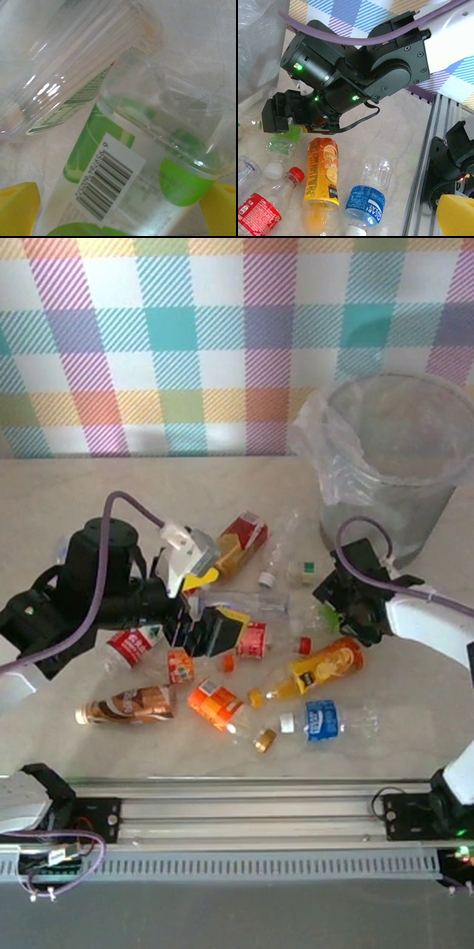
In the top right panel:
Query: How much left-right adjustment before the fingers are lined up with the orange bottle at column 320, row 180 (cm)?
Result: Left by 1.7 centimeters
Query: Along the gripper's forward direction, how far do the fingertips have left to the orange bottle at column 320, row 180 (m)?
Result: About 0.210 meters
